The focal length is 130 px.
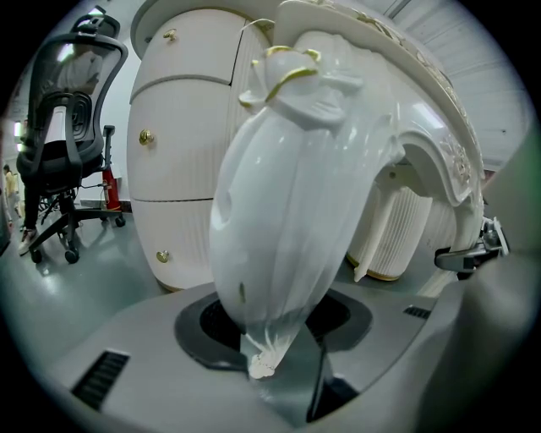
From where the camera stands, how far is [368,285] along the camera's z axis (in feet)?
1.126
